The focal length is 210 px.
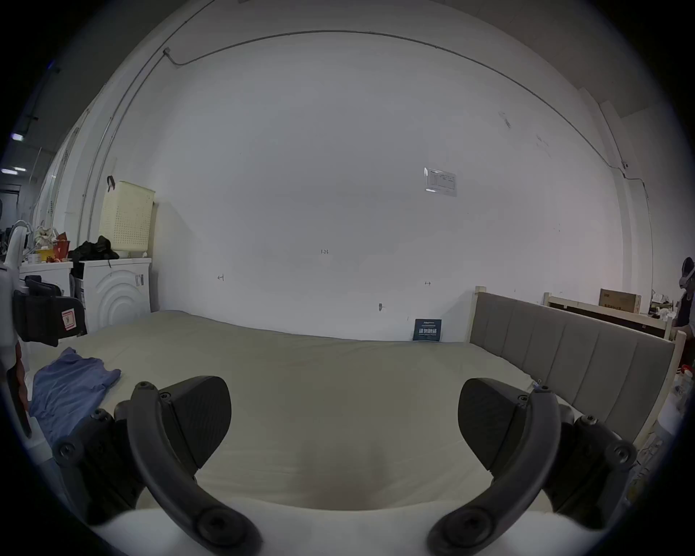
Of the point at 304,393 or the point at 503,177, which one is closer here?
the point at 304,393

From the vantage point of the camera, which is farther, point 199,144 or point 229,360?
point 199,144

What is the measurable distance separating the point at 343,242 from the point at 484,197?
1006 mm

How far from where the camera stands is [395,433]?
0.41m

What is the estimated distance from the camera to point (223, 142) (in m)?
1.04

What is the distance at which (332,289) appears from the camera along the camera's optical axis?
112.7cm

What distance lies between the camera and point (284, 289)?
1.12 meters

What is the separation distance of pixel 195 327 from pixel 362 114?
1.63m

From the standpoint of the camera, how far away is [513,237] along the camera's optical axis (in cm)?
114.2

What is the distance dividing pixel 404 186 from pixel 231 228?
1062 millimetres

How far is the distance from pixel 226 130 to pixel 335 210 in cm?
102.8

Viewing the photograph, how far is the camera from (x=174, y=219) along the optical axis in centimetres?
107.3

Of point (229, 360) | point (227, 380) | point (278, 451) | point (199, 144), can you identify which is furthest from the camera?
point (199, 144)

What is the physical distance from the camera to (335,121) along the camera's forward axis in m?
1.05

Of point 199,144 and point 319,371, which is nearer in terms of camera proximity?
point 319,371

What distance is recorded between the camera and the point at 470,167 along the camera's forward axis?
43.38 inches

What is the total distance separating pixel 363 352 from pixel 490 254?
1029 mm

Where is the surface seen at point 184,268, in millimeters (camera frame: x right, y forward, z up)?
(-1093, 1098, 68)

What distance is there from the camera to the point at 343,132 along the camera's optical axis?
1063mm

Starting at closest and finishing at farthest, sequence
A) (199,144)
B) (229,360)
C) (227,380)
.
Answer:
(227,380), (229,360), (199,144)

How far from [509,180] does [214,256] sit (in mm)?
2129

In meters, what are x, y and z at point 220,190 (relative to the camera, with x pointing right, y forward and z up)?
(-0.809, 1.071, 0.559)

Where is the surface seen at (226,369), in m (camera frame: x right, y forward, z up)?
(-0.424, 0.594, -0.319)
